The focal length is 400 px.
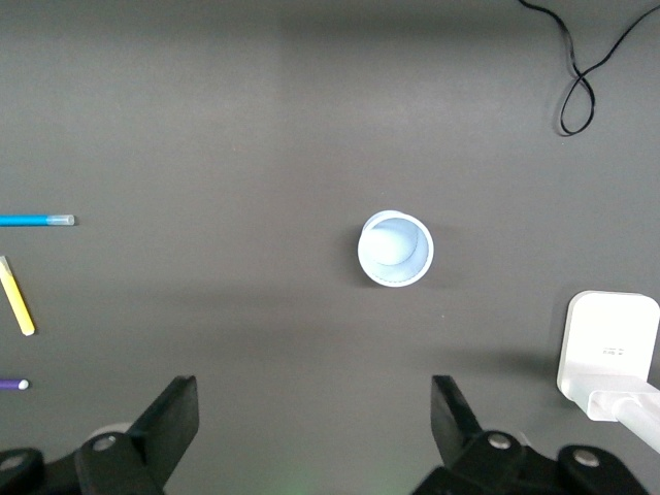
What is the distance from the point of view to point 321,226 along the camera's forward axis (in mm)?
578

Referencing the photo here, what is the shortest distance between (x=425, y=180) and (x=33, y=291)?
62.9 centimetres

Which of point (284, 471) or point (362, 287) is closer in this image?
point (362, 287)

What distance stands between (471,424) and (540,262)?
0.52 m

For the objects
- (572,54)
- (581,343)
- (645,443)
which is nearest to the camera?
(572,54)

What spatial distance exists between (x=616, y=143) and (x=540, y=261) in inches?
7.26

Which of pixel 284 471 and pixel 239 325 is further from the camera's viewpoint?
pixel 284 471

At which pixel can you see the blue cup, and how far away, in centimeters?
(396, 249), 55.7 centimeters

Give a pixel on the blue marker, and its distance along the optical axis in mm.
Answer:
(36, 221), 598 mm

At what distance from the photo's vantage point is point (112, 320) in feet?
2.05

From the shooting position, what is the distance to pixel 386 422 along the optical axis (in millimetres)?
624

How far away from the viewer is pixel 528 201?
554 mm

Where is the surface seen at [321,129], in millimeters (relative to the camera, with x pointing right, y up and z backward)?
(-16, 166, -555)

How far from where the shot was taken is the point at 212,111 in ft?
1.84

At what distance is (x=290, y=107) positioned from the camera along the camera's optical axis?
552mm

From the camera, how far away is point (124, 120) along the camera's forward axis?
570 millimetres

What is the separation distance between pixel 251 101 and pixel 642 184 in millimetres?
551

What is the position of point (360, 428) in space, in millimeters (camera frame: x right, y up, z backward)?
(43, -284, -629)

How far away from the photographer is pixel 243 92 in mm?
553
